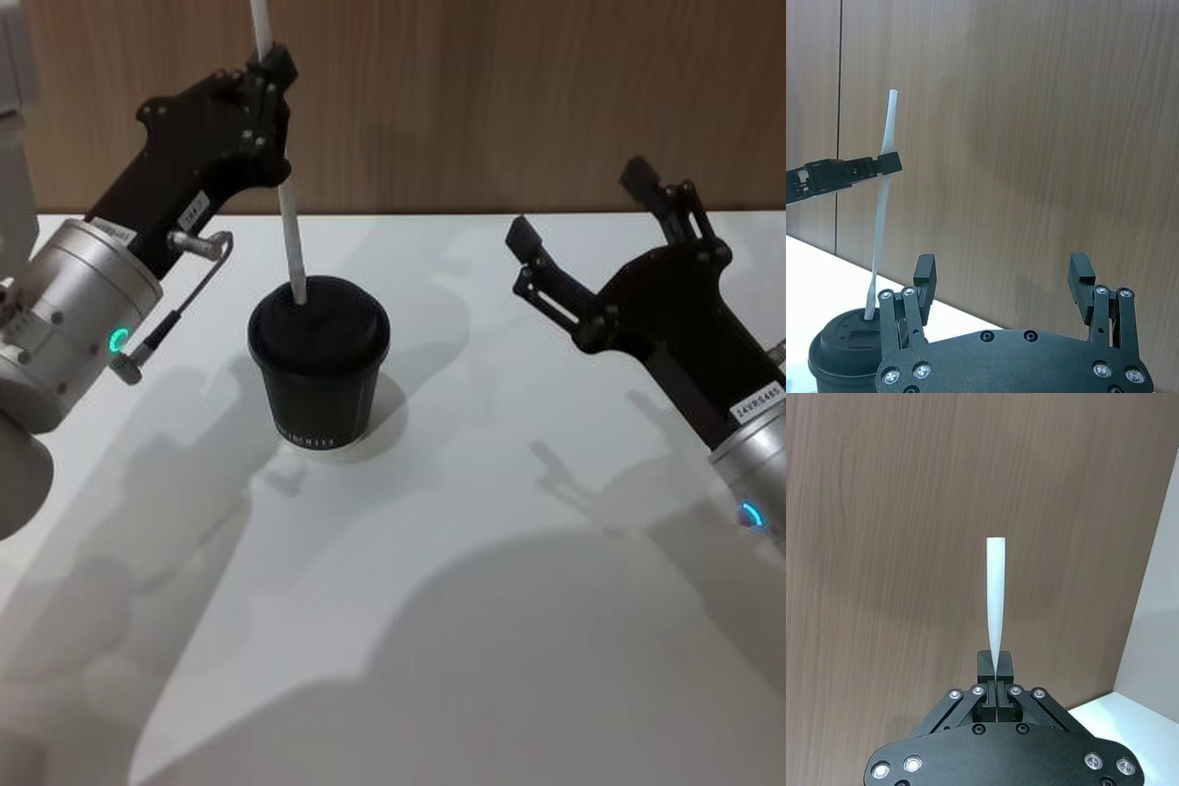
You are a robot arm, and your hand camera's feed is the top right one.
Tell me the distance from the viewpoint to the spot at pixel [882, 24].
Roughly 53 centimeters.
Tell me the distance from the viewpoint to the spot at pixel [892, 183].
Roughly 57 centimeters.
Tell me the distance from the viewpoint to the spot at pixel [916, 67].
Roughly 50 centimeters.
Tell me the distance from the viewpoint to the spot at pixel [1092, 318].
Roughly 14 centimeters.
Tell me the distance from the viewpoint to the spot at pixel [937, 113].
Roughly 49 centimeters.
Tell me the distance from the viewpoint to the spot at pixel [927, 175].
Roughly 52 centimeters.
